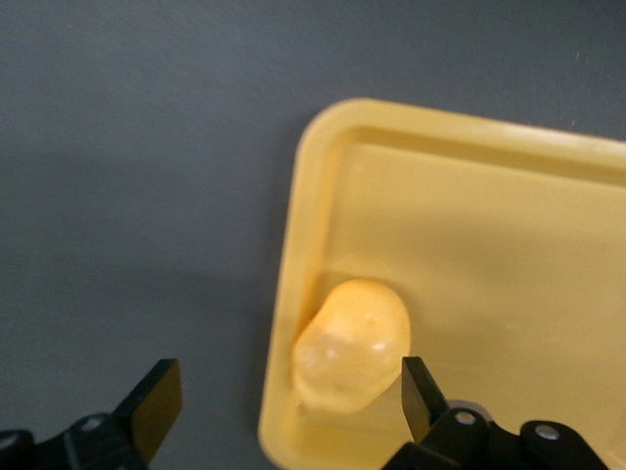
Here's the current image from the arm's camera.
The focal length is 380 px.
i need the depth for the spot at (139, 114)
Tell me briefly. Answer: Roughly 242 mm.
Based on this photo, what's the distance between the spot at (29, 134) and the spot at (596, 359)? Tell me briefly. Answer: Estimated: 423 mm.
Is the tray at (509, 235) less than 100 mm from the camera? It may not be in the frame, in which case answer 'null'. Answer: no
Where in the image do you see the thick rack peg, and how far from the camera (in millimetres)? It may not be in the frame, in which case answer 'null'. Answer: null
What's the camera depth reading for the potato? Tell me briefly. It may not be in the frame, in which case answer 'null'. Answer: Approximately 224 mm.
